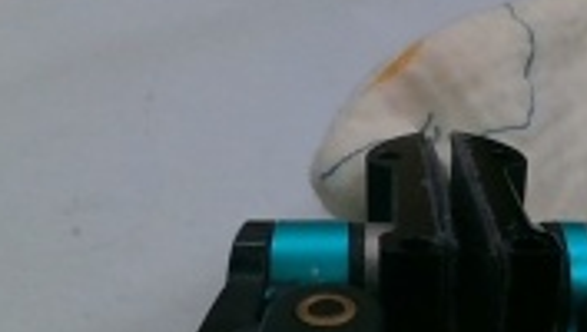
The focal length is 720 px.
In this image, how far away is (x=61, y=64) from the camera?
0.896 ft

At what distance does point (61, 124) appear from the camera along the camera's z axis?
0.252 m

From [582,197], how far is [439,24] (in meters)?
0.161

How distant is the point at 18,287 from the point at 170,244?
0.138 feet

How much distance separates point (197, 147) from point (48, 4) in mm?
102

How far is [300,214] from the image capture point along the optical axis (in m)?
0.228

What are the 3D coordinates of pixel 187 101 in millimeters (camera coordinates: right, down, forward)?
(-37, -23, 263)

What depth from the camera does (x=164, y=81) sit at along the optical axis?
27.0 cm

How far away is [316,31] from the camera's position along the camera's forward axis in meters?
0.297

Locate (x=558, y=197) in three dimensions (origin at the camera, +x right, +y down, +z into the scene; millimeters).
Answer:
(60, 7, 157)

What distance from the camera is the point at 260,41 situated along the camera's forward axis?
0.952 ft

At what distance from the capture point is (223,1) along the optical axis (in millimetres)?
309

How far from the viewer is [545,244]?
0.251ft

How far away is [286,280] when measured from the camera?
0.278 feet

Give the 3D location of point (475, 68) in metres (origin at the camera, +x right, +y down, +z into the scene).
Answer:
(0.040, -0.021, 0.153)

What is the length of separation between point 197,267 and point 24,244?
0.050 meters
